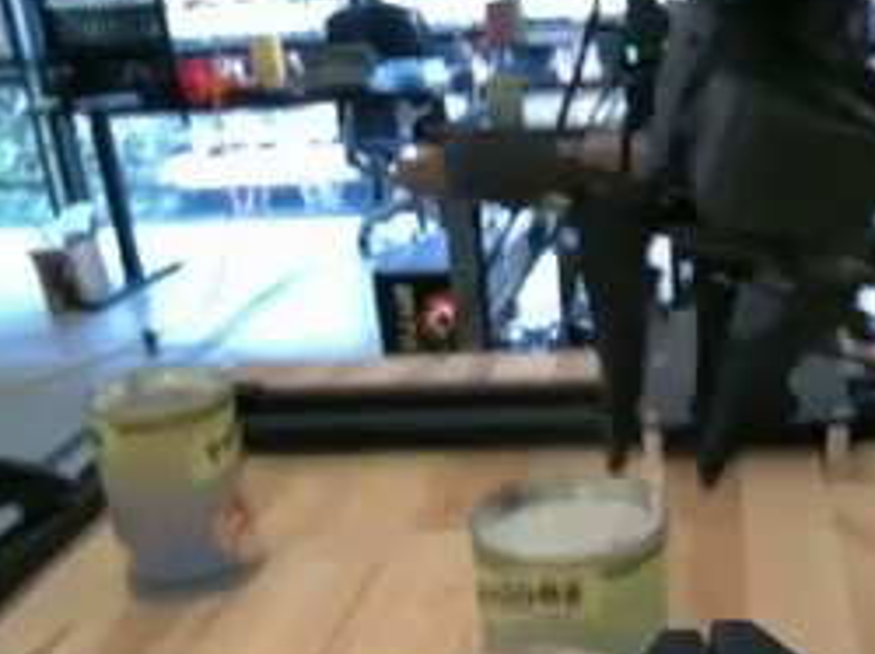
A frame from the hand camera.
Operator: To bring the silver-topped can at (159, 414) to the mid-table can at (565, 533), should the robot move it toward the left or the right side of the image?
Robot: right
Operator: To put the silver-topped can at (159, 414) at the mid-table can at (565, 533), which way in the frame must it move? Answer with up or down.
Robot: down
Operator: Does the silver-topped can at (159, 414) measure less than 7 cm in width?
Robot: yes
